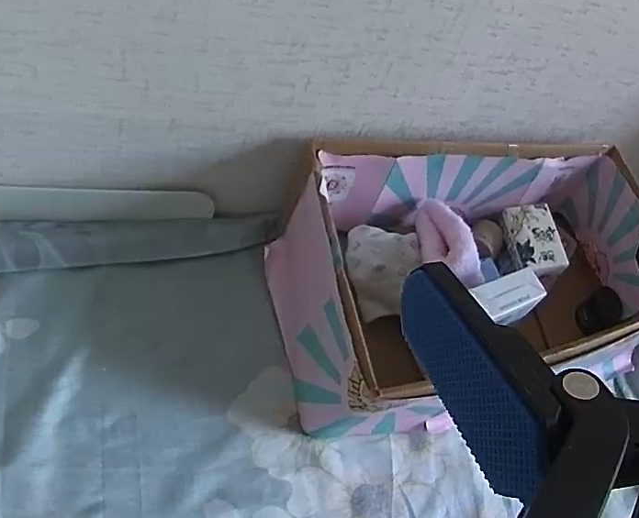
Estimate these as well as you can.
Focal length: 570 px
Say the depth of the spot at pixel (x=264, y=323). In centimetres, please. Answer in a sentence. In camera coordinates, the spot at pixel (x=264, y=323) has a depth of 40.2 centimetres.
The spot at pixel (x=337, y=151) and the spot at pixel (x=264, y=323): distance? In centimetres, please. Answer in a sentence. The real-world distance between the spot at pixel (x=337, y=151) and the spot at pixel (x=264, y=323) is approximately 13.1 centimetres.
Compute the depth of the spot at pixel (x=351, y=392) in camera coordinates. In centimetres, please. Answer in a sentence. The estimated depth of the spot at pixel (x=351, y=392) from the camera is 31.4 centimetres.
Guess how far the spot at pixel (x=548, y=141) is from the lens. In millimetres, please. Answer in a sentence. The z-distance from the camera to the spot at pixel (x=548, y=141) is 462 millimetres.
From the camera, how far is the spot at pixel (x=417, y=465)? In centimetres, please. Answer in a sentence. The distance between the lens and the spot at pixel (x=417, y=465) is 37.8 centimetres.
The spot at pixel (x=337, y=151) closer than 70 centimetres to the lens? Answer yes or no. Yes
